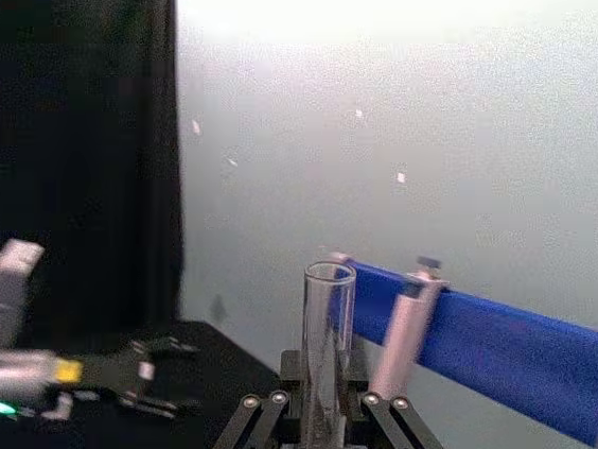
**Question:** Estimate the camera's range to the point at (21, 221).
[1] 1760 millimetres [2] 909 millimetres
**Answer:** 2

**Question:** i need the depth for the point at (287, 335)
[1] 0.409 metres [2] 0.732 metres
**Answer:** 2

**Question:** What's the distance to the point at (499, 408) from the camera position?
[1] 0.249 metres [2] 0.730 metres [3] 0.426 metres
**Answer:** 3

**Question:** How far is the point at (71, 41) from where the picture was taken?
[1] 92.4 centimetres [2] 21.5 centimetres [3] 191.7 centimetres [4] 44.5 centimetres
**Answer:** 1

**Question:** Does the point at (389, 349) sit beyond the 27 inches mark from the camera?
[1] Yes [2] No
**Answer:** 2

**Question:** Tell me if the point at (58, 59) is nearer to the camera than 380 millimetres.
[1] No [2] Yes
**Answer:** 1

